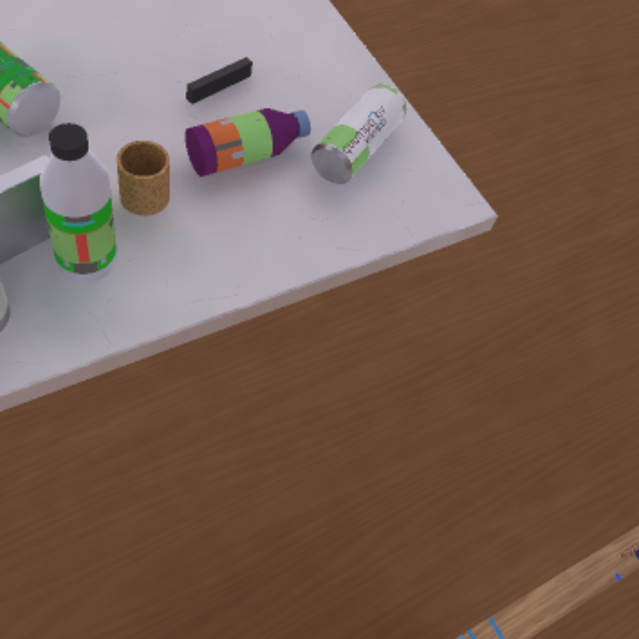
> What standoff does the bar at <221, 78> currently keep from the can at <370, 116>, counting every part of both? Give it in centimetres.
13.7
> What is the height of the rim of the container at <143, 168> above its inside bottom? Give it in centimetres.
5.2
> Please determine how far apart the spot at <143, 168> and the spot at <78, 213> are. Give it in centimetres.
16.5
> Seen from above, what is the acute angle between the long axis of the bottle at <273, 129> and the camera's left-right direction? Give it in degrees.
28
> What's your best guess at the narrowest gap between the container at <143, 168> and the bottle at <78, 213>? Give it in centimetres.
4.2
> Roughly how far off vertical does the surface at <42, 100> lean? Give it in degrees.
0
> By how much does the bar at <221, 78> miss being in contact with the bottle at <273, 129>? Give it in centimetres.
6.7
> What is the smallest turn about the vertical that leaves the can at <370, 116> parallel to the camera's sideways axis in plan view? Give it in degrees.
58
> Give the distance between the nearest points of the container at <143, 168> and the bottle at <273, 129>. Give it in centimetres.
3.7
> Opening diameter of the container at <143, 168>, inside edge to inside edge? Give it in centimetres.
4.5
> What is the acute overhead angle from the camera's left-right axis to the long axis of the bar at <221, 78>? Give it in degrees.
43
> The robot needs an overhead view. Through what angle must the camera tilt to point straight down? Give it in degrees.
33
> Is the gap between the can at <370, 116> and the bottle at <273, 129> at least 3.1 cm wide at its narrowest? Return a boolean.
False
